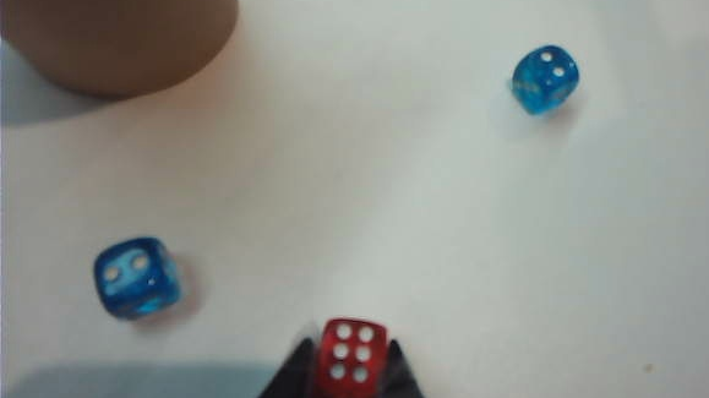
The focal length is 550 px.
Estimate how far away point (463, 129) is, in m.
0.14
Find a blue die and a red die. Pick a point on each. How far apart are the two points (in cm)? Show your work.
Blue die: pixel (135, 272), depth ≈ 10.1 cm
Red die: pixel (352, 353), depth ≈ 9.7 cm
Difference in the image plane ≈ 4.2 cm
Depth difference = 10.1 − 9.7 = 0.4 cm
Straight-line distance = √(difference in the image plane² + depth difference²) = √(4.2² + 0.4²) = 4.2 cm
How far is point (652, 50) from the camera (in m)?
0.15
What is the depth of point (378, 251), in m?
0.12
